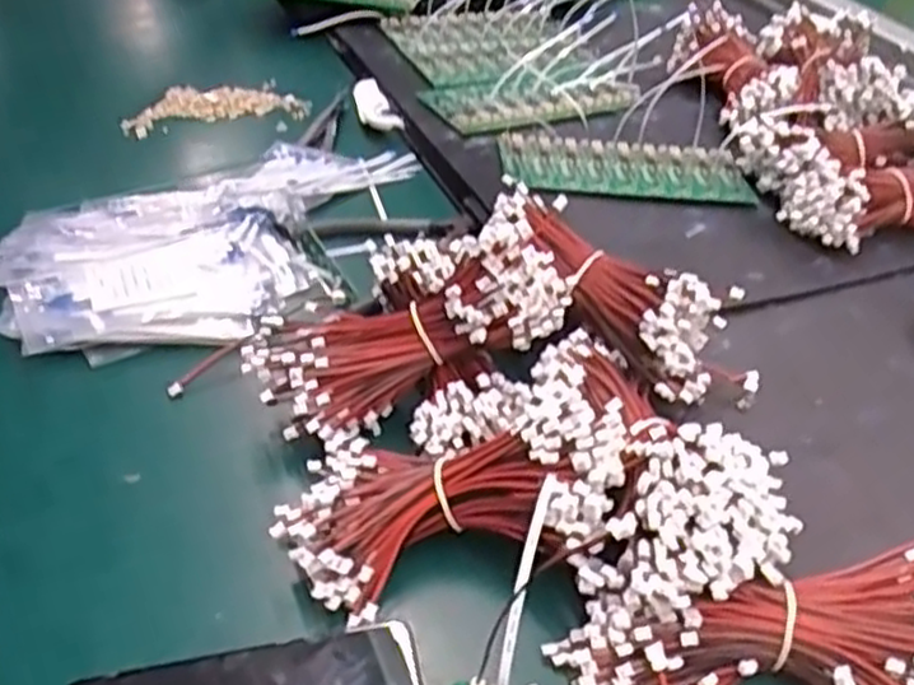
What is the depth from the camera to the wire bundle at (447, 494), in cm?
44.6
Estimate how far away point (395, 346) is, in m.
0.469
